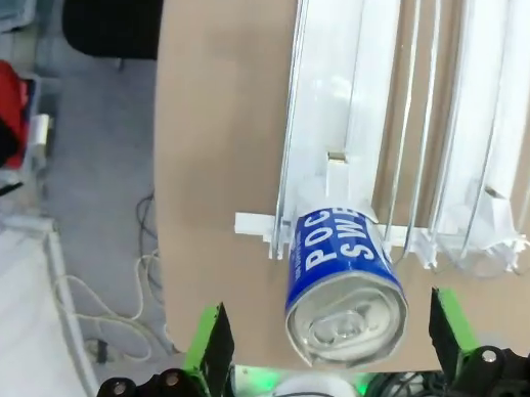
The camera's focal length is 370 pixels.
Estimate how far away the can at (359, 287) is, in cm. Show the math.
True size ≈ 4.7 cm
Edges: (289, 287), (401, 287)
Apparent size = 401 - 289 = 112 px
Distance from the camera = focal length * true size / apparent size = 370 * 4.7 / 112 = 15.5 cm
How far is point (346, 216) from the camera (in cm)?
19.4
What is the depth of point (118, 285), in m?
1.30
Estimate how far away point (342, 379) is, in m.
0.49
